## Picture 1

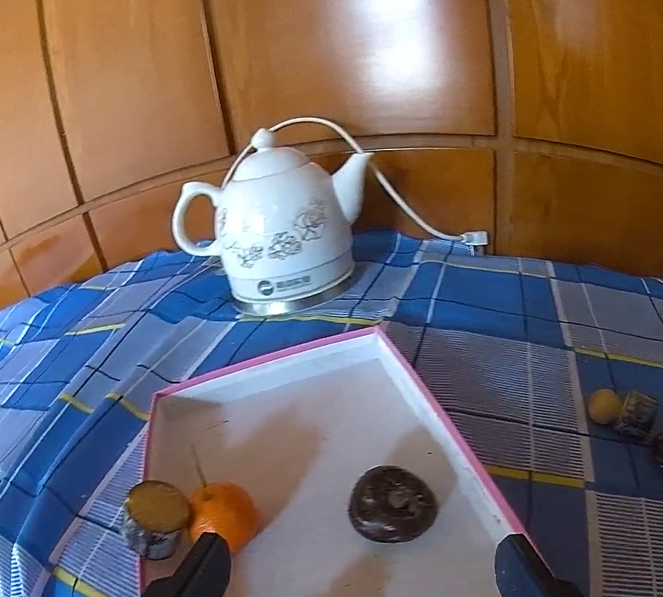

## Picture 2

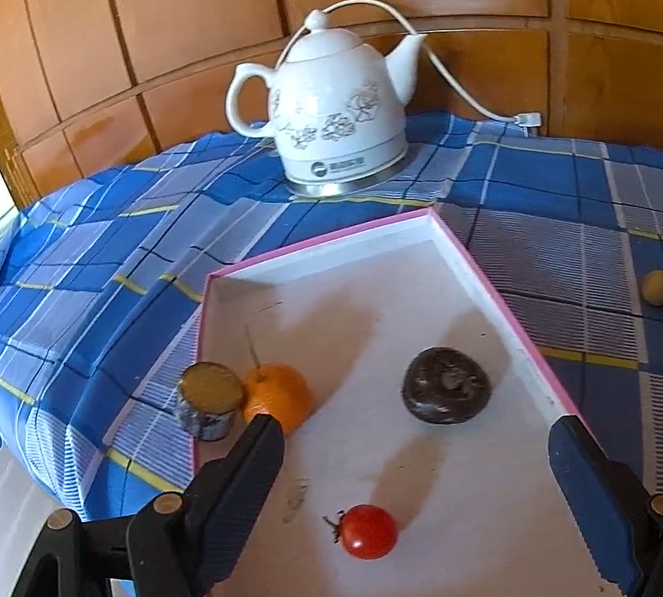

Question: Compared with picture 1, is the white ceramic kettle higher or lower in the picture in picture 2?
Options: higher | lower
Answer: higher

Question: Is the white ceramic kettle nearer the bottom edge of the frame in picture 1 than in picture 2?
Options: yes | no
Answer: yes

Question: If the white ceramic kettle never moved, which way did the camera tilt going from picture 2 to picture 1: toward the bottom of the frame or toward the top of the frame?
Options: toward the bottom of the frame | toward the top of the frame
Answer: toward the top of the frame

